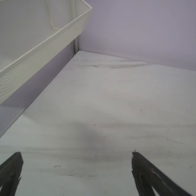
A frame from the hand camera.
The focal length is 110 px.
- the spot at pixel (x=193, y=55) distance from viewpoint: 42cm
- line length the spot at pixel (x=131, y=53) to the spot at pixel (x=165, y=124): 29cm
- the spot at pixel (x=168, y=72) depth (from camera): 42cm
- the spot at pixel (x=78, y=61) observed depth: 46cm
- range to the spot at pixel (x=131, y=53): 48cm
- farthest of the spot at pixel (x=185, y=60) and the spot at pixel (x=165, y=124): the spot at pixel (x=185, y=60)
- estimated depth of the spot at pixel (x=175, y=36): 40cm
